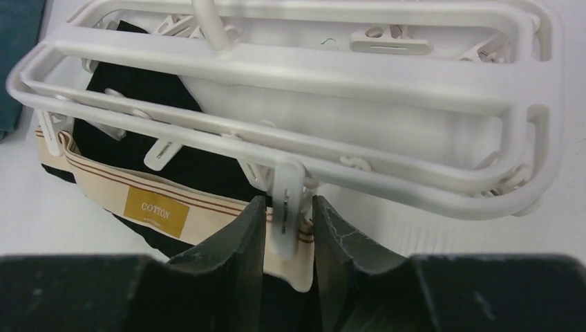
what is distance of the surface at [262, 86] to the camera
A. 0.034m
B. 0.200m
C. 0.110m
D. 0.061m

B

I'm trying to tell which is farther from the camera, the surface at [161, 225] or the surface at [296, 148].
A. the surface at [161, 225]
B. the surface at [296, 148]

A

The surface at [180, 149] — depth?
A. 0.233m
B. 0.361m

A

